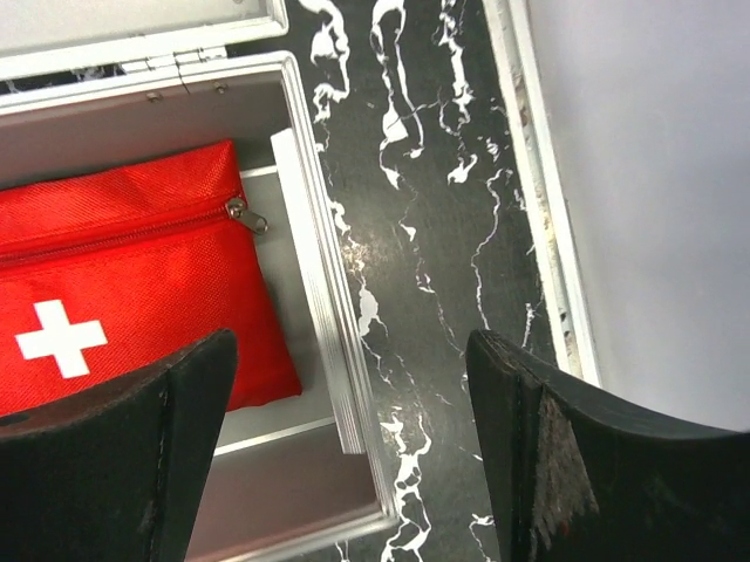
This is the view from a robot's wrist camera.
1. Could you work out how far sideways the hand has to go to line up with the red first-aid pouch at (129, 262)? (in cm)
left 9.9 centimeters
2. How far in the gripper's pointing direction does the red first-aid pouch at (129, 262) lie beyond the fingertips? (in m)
0.054 meters
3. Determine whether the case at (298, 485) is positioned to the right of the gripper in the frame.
no
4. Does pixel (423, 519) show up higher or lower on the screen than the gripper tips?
lower
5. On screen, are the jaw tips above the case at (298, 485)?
yes
